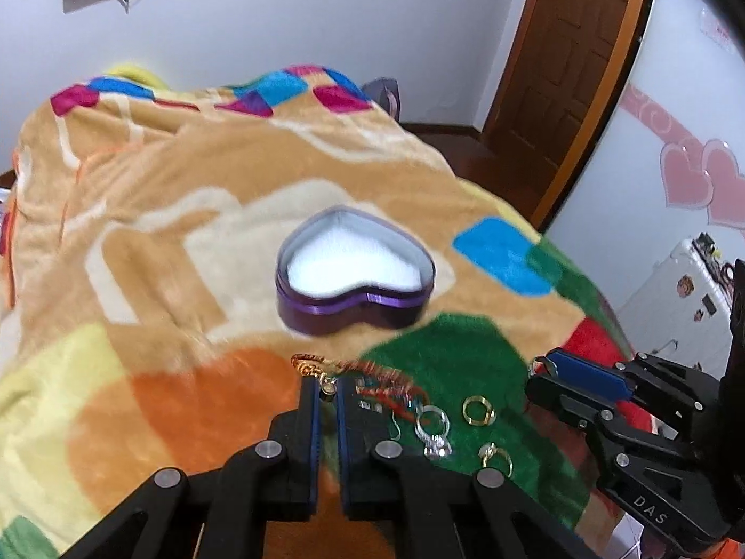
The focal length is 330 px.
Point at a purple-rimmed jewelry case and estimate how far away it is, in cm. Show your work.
Pixel: (376, 304)
Edge pixels: (275, 275), (433, 262)
Size in the image = sqrt((433 - 275)^2 + (275 - 262)^2) = 159 px
Real size: about 10.1 cm
Distance from the camera = focal length * real size / size in the image = 330 * 10.1 / 159 = 21.0 cm
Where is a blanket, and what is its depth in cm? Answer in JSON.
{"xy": [142, 350], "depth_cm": 15.1}
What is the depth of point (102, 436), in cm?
11.3
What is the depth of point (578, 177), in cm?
87.4
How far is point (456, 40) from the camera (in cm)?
129.9
